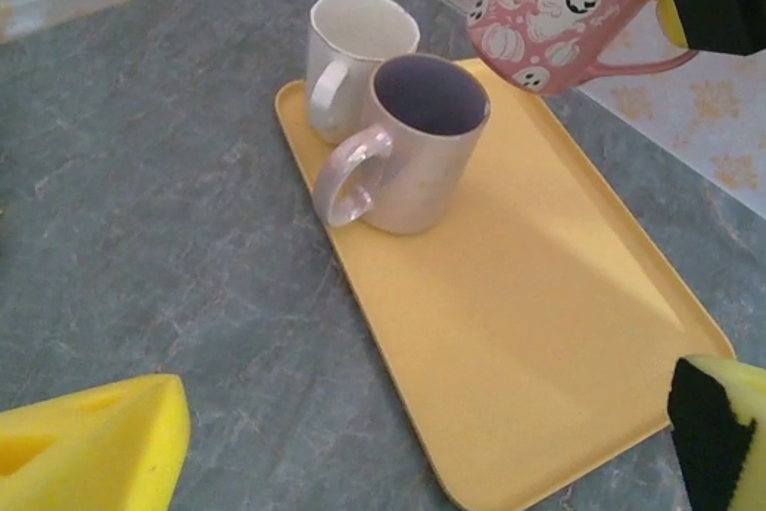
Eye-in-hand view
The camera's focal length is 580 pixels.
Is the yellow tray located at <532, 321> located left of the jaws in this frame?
no
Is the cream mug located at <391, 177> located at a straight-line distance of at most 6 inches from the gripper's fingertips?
no
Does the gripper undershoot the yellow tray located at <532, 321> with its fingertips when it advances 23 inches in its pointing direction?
no
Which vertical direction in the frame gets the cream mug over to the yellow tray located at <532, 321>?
down
